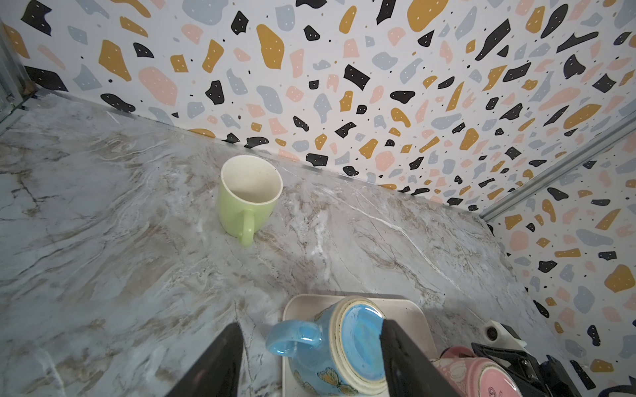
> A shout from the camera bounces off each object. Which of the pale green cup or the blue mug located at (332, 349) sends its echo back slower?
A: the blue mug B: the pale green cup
B
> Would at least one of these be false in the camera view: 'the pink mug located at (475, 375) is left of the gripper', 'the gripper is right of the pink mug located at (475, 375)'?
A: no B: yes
B
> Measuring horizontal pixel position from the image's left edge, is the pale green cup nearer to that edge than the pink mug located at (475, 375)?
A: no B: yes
B
